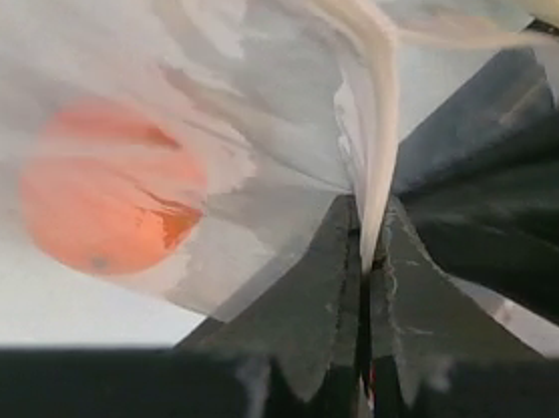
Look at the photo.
Prompt: Let me check the distance from the orange at [107, 187] to the point at [185, 254].
Response: 4.8 centimetres

Prompt: closest to cam between the point at [250, 326] and the orange at [107, 187]?
Response: the point at [250, 326]

Prompt: How much distance separates the camera from the point at [31, 141]?
Response: 34.3 centimetres

Prompt: What's the distance to the point at [31, 87] from the camera position?
Response: 34.0 centimetres

Prompt: Compute the depth of the point at [97, 69] in camera coordinates.
Response: 33.5 centimetres

Prompt: need distance the point at [97, 69] to the point at [105, 105]
Response: 1.6 centimetres

Prompt: Which is further off, the point at [105, 105] or the point at [507, 163]?
Response: the point at [105, 105]

Prompt: depth from camera for the point at [185, 254]
Response: 36.5 centimetres

